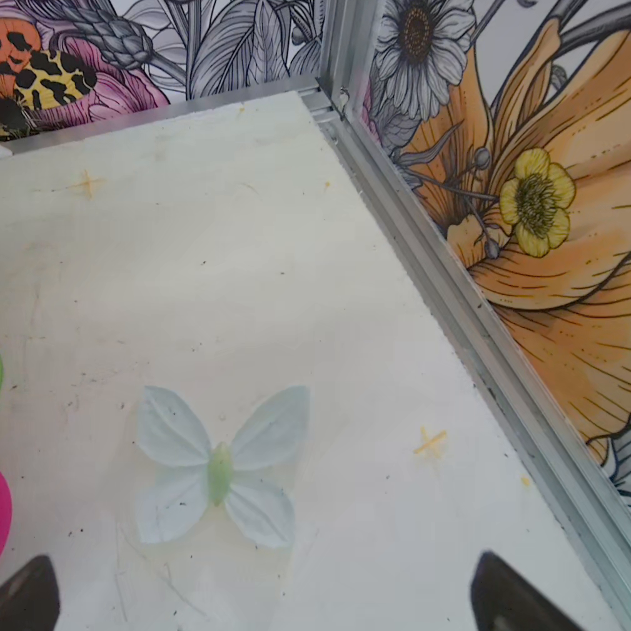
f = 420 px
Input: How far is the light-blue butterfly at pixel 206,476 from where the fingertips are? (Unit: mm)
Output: My estimate: 147 millimeters.
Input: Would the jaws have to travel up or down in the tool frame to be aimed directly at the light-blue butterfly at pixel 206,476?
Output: Move the gripper down.
